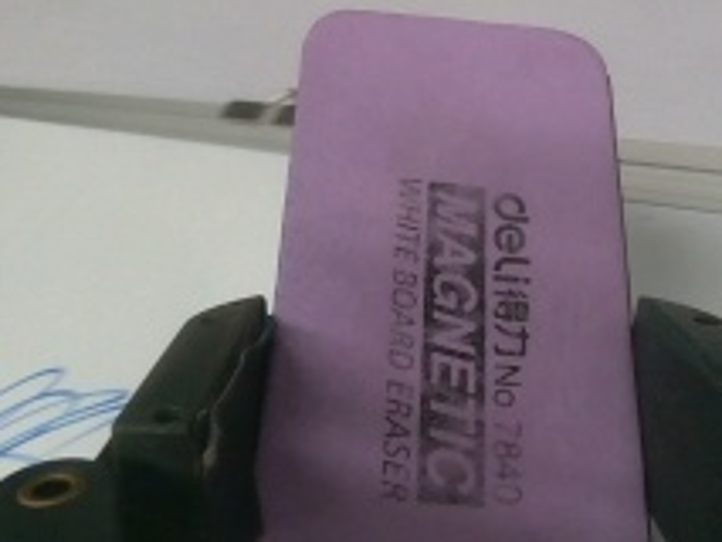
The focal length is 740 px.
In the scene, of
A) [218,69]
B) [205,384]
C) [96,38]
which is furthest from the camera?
[96,38]

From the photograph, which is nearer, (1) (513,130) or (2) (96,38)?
(1) (513,130)

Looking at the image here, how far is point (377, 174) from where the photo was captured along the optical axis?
0.347ft

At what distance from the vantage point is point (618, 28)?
0.22 meters

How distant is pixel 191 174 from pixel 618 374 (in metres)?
0.20

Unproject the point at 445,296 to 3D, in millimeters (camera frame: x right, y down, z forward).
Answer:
(11, 3, 96)

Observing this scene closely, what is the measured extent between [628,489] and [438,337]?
0.096 ft

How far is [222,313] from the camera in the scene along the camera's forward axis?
0.317 ft

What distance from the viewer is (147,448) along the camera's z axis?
0.225 ft

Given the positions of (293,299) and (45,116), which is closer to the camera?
(293,299)

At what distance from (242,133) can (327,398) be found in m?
0.18

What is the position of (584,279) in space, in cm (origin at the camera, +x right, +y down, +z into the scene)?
(3.0, 0.1, 9.7)

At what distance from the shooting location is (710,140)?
186mm

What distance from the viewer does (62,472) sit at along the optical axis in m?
0.07

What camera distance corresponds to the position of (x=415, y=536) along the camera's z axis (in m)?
0.08

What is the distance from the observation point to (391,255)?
9.9 centimetres

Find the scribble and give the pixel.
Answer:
(1,459)
